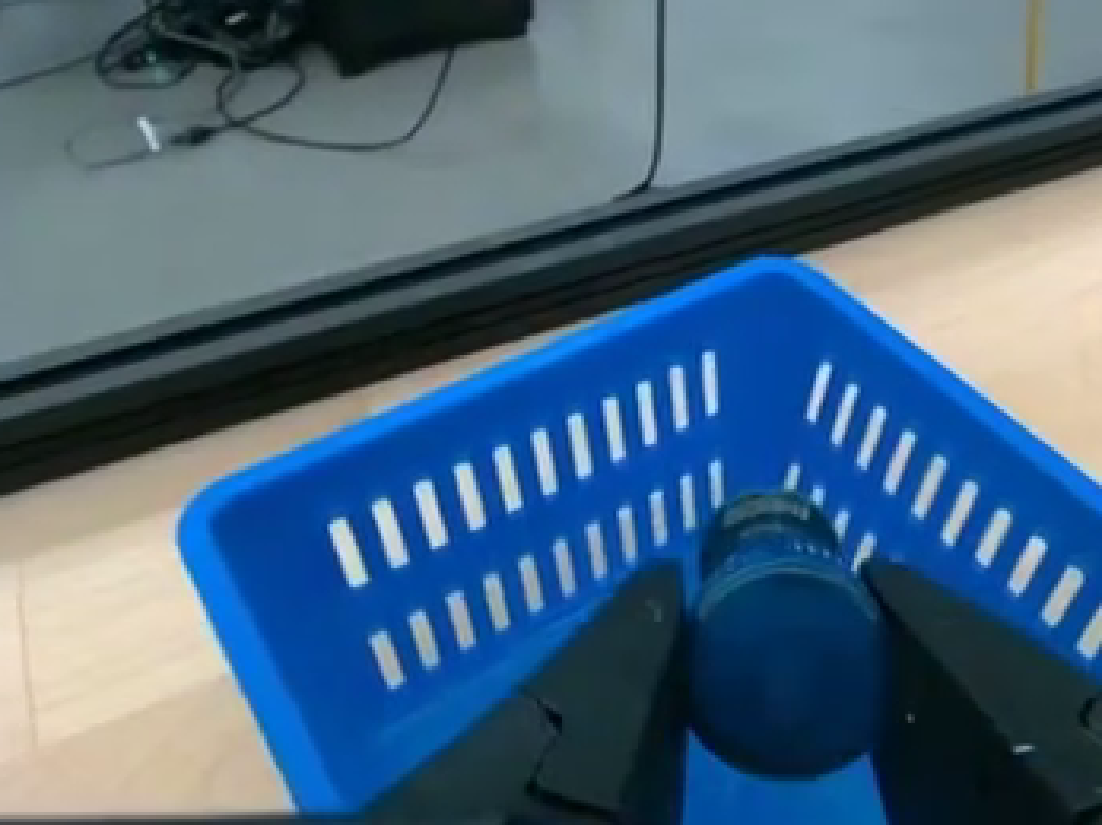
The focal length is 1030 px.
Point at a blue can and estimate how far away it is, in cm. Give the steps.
Position in the image: (779, 667)
Edge pixels: (690, 636), (884, 636)
Size in the image = 884 - 690 = 194 px
True size: about 1.7 cm
Depth = focal length * true size / size in the image = 1030 * 1.7 / 194 = 9.0 cm
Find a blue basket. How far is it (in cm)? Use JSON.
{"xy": [604, 487], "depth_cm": 18.7}
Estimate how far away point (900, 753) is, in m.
0.090
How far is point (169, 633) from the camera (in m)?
0.196
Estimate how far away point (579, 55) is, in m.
2.219
